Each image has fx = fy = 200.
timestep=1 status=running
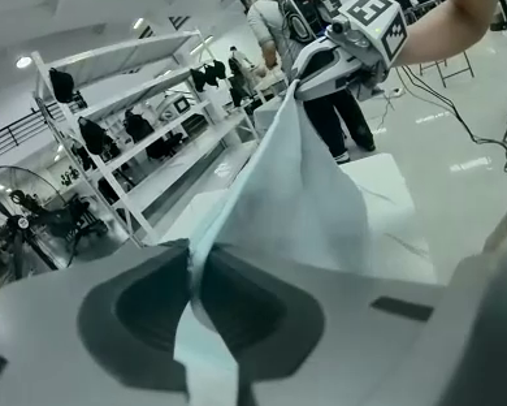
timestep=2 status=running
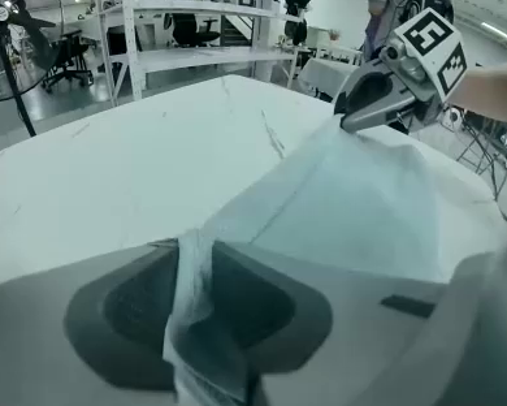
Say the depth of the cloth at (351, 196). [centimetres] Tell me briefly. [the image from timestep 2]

The range from the camera to the cloth at (351, 196) is 20 centimetres.

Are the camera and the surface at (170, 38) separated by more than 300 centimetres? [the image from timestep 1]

no

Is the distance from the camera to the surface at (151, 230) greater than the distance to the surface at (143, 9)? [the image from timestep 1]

no

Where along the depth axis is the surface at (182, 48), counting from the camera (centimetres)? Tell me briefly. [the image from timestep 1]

The surface at (182, 48) sits 205 centimetres from the camera.

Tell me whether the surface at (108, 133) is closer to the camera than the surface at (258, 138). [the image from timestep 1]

no

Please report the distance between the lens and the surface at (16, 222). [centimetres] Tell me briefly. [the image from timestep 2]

The surface at (16, 222) is at a depth of 10 centimetres.

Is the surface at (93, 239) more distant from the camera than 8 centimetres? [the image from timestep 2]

yes

